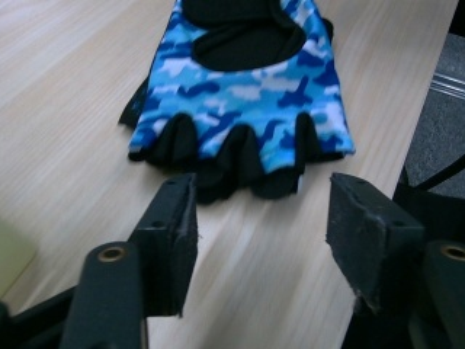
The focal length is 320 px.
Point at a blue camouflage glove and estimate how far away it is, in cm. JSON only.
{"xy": [234, 112], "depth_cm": 13.1}
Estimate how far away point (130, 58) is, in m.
0.183
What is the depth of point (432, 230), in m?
0.224
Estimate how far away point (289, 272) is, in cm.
12.1
